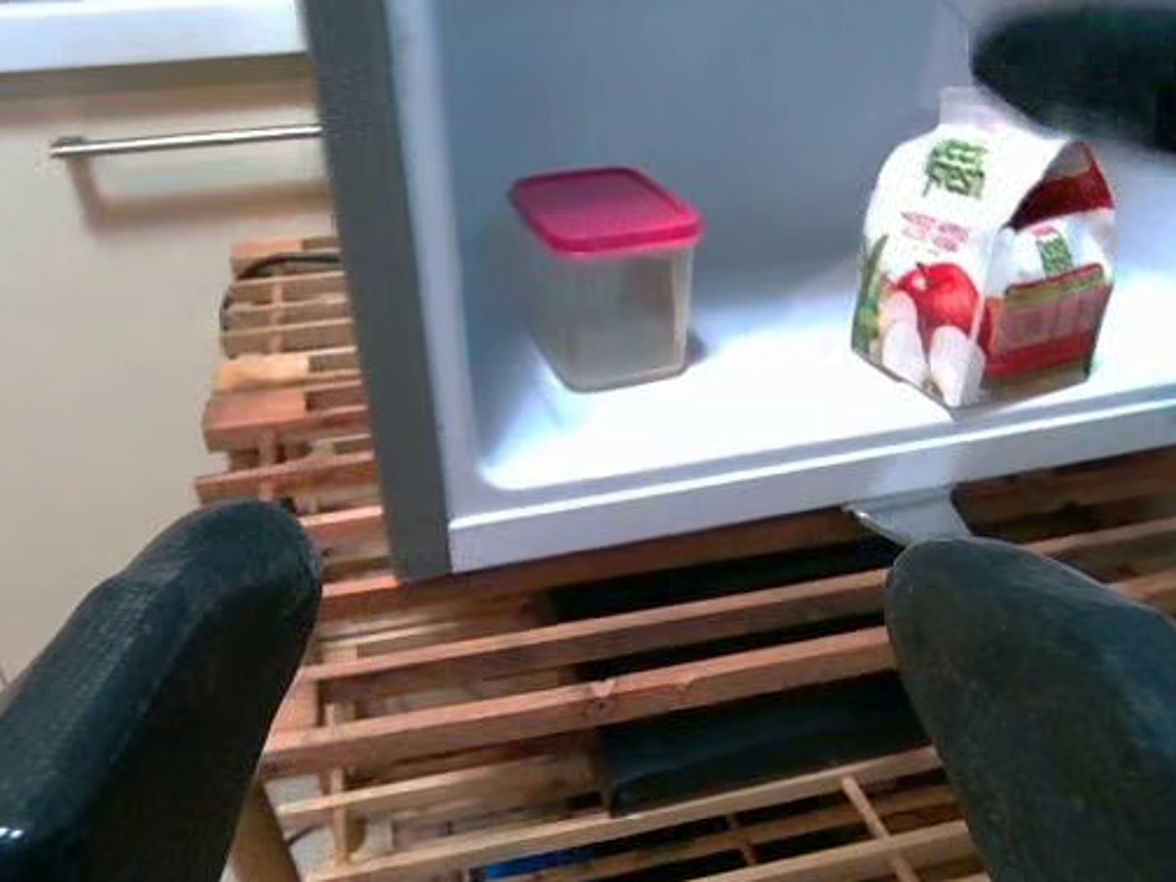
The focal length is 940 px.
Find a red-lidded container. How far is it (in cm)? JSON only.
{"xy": [603, 274], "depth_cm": 35.8}
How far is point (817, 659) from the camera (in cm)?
31.4
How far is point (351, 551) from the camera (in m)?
0.374
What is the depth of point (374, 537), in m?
0.375
